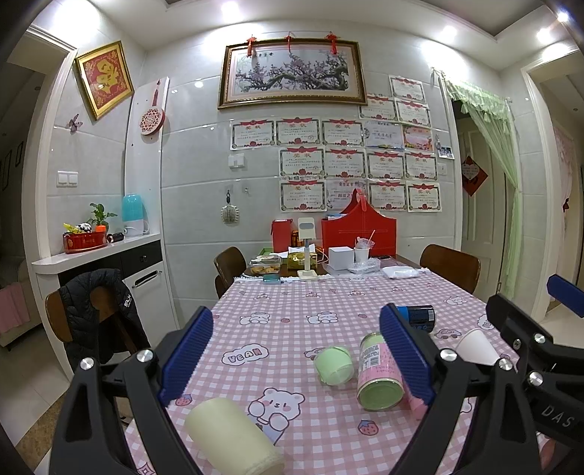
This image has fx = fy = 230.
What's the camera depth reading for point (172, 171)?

Around 1.36 metres

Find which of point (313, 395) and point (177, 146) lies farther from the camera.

Point (177, 146)

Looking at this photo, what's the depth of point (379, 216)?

Around 1.17 metres

